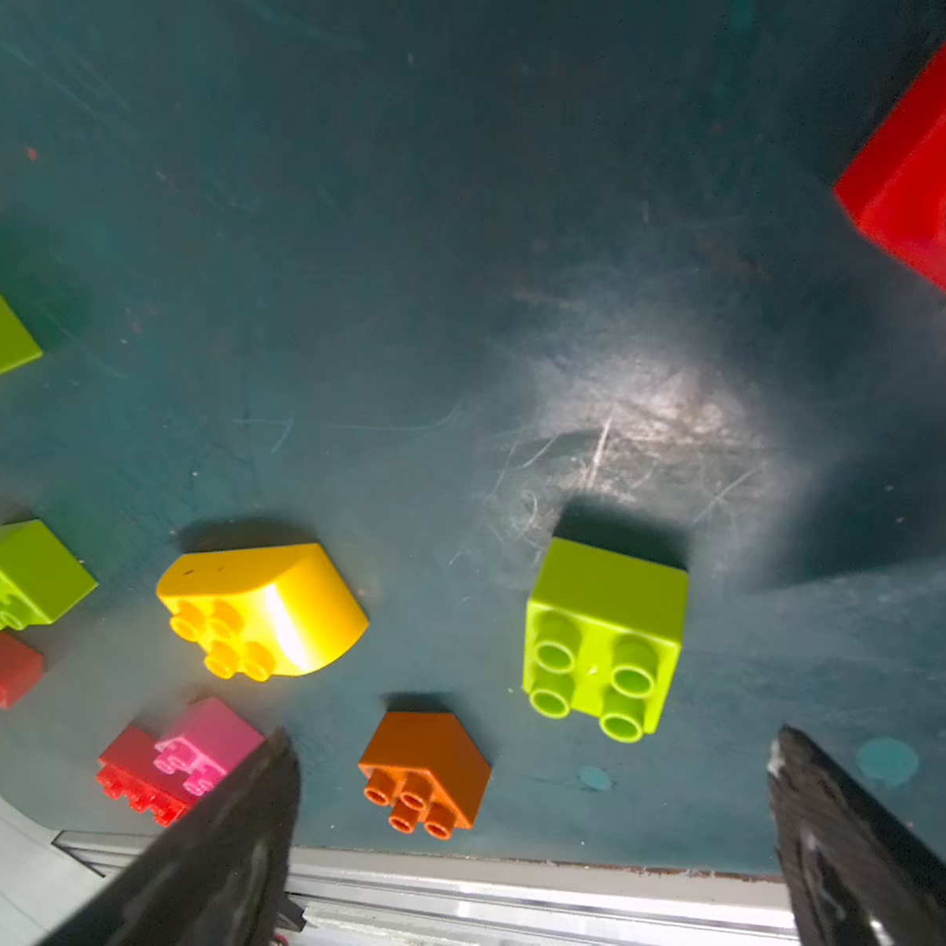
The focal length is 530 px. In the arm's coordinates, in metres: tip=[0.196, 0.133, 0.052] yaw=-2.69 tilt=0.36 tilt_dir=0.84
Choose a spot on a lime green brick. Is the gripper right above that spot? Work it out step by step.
Lime green brick: at (605, 639)
Where the gripper would land: (554, 670)
Gap right in the picture: about 0.009 m
Gap up in the picture: about 0.008 m
Picture right, in the arm's axes = (cos(yaw), sin(yaw)) = (cos(-2.69), sin(-2.69)) = (-0.900, -0.436)
Picture up, in the arm's axes = (-sin(yaw), cos(yaw)) = (0.436, -0.900)
Move = gap right * picture right + gap up * picture up = 0.009 * (-0.900, -0.436) + 0.008 * (0.436, -0.900) = (-0.005, -0.011) m
Goal = tip + move = (0.196, 0.133) + (-0.005, -0.011) = (0.191, 0.122) m
Distance to move = sqrt((-0.005)^2 + (-0.011)^2) = 0.012 m
Lined up (within 0.02 m)? 0.012 < 0.02, so yes
